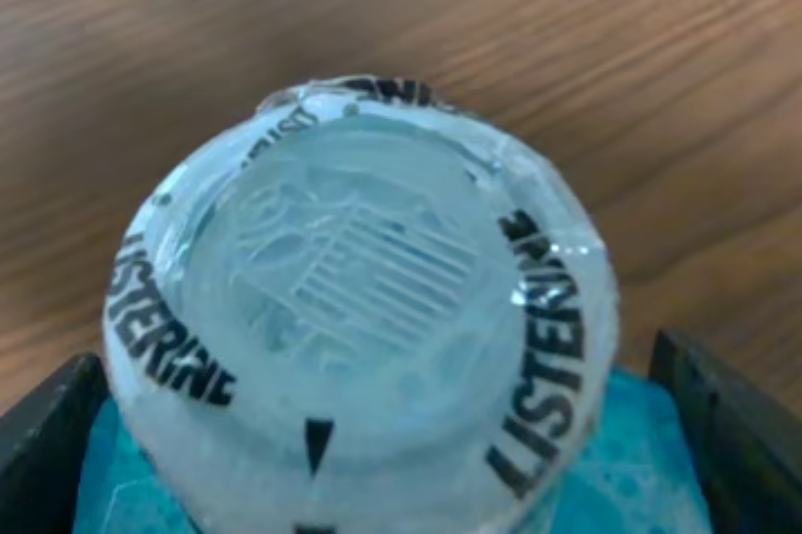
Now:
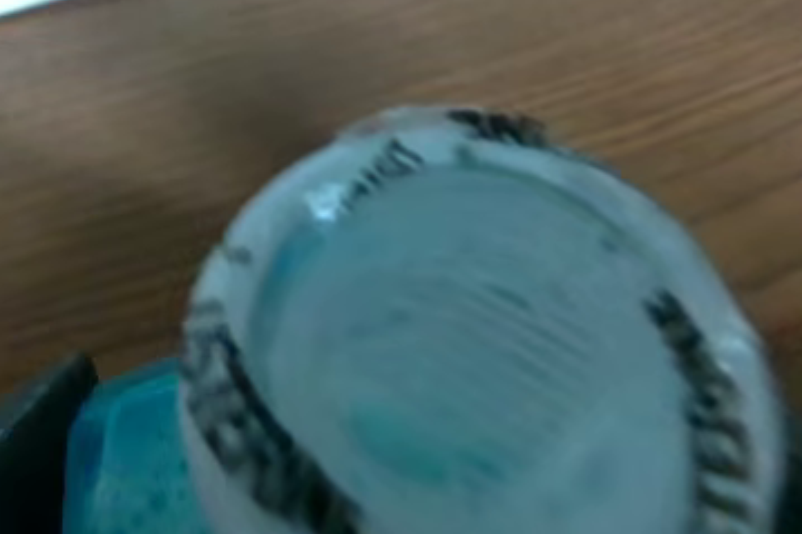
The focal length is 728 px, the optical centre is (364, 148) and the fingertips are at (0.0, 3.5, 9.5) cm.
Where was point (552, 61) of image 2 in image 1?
[431, 43]
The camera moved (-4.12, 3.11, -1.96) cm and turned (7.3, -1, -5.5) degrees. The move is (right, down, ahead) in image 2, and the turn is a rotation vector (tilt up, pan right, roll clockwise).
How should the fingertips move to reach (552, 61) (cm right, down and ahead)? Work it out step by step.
Match in image 1: (431, 43)
Lens distortion: small
With the camera's turn undone = (431, 43) rotated by (-7.3, 1, 5.5) degrees = (448, 144)
Disparity in x = 448 - 552 = -104 px
Pixels from centre = 448 - 364 = 84 px
Depth = (focal length * move right - pixels from centre * move ahead) / disparity = (728 * (-4.12) - 84 * (-1.96)) / (-104) = (-2999.36 - (-164.64)) / (-104) = -2834.72 / (-104) = 27.3 cm
Right of the camera = (x - centre x) * depth / focal length = (552 - 364) * 27.3 / 728 = 7.1 cm
Down from the camera = (y - centre y) * depth / focal length = (61 - 148) * 27.3 / 728 = -3.3 cm
From the fingertips = (right, down, depth) - fingertips = (7.1, -3.3, 27.3) - (0.0, 3.5, 9.5) = (7.1, -6.8, 17.8) cm
Would closing now pinch that exact spot? no
